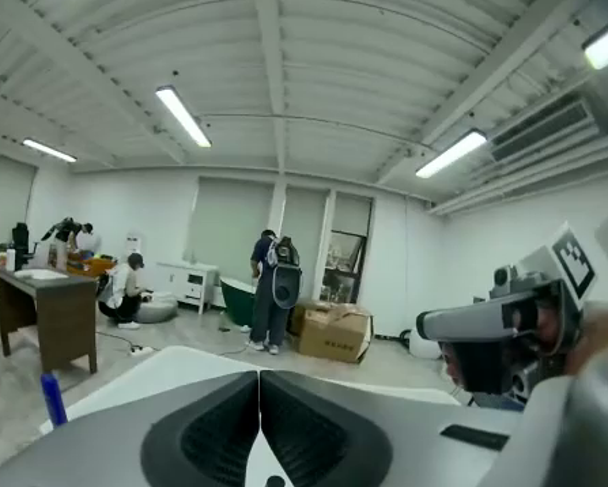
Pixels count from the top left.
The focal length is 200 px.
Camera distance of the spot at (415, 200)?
3860 millimeters
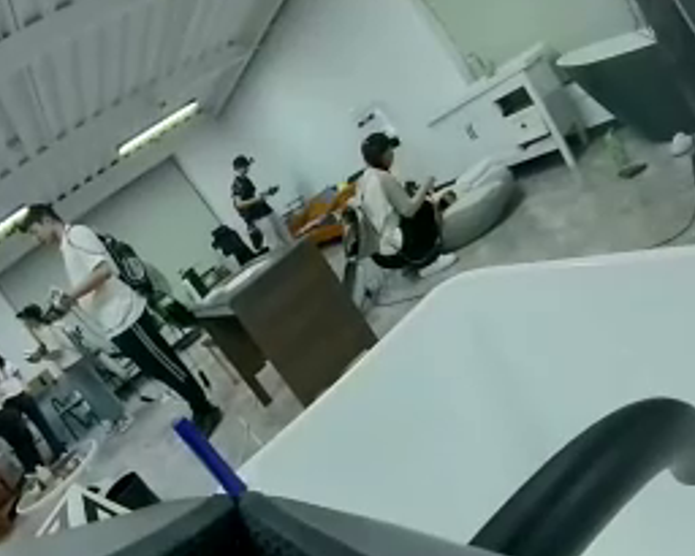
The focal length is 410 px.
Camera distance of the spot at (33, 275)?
3761 millimeters
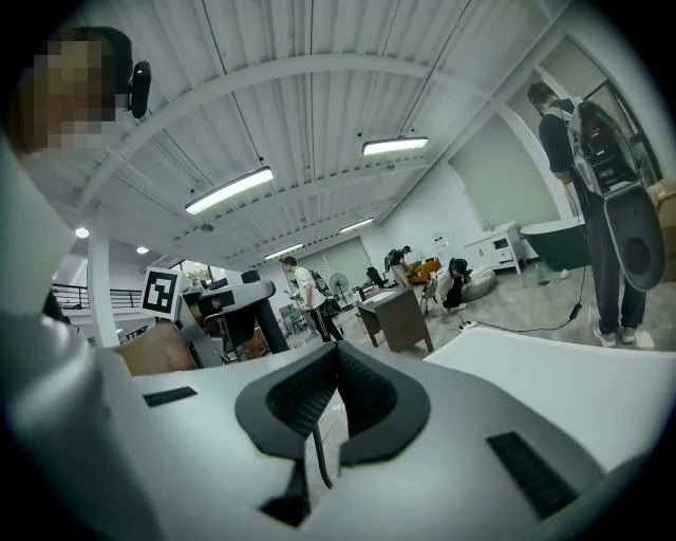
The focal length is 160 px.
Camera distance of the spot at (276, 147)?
1629 millimeters
